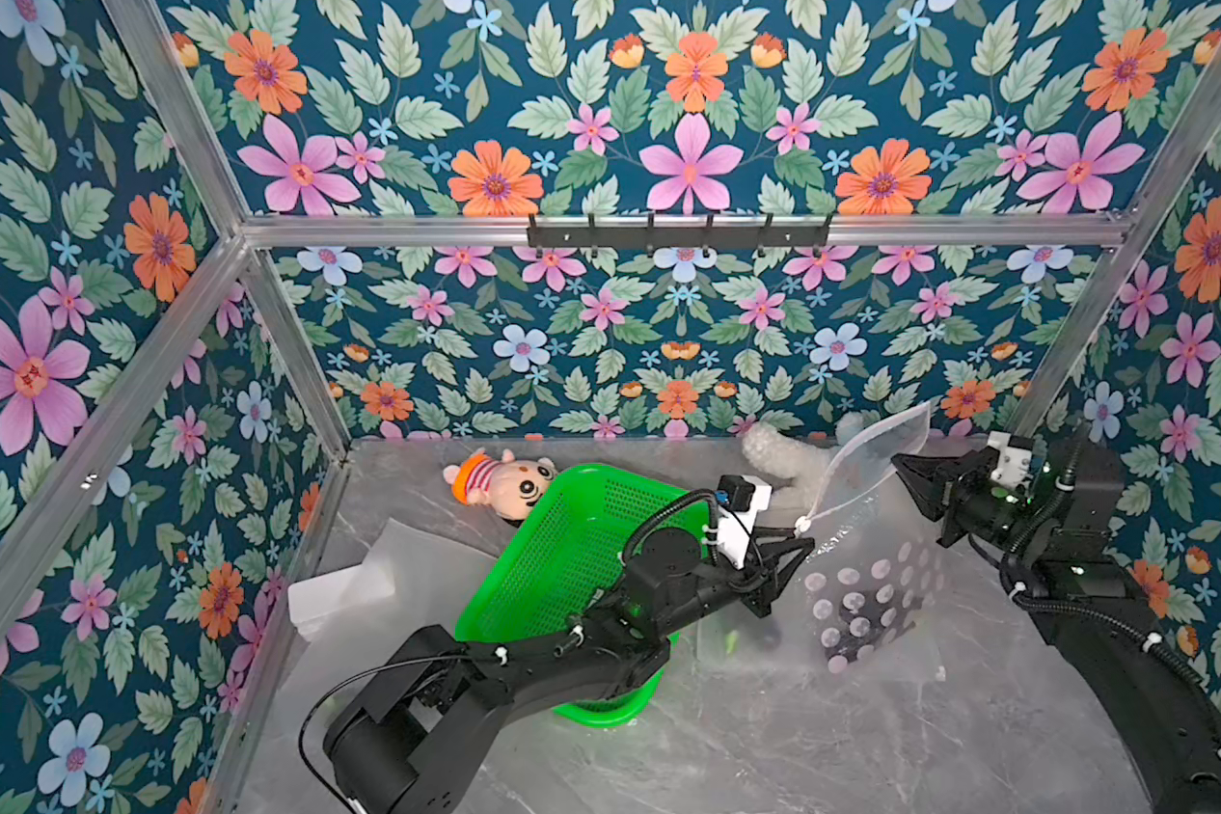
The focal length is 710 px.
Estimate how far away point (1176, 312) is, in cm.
89.8
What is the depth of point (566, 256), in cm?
99.9
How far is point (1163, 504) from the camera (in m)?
0.921
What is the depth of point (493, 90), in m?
0.822
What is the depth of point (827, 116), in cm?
84.8
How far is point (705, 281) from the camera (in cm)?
103.5
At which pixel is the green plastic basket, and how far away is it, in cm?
(564, 548), 106.0 cm
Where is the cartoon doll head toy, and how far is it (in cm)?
(515, 489), 105.7 cm
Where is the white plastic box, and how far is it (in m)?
(310, 602), 0.969 m
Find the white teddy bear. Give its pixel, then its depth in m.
(779, 460), 1.069 m
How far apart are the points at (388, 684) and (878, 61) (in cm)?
83.2
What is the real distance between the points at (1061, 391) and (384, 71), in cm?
107.2
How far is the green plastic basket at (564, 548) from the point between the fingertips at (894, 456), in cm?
49.5
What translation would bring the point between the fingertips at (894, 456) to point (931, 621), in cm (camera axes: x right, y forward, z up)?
11.5, 17.9, -21.4
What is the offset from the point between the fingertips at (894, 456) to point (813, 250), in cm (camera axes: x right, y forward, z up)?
-5.5, 14.9, 28.6
